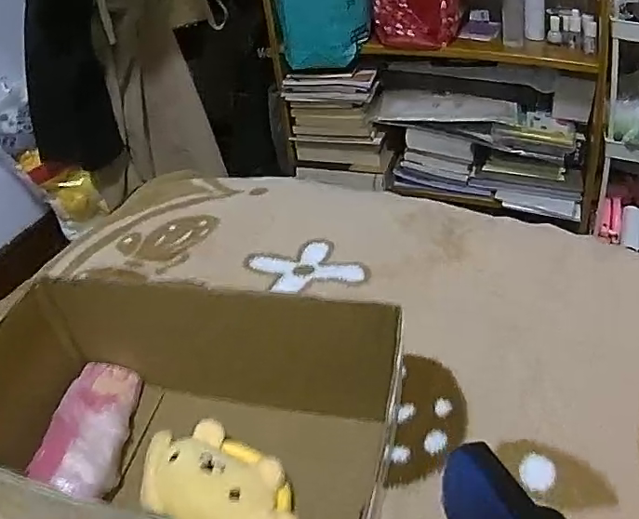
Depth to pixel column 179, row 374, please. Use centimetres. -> 39.2 cm.
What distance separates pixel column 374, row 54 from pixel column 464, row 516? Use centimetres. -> 116.1 cm.
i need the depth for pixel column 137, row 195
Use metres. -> 0.719 m.
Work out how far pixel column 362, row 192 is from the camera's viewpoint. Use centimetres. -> 64.5 cm.
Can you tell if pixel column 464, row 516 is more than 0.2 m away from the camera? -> Nope.
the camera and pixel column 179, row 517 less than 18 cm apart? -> Nope.
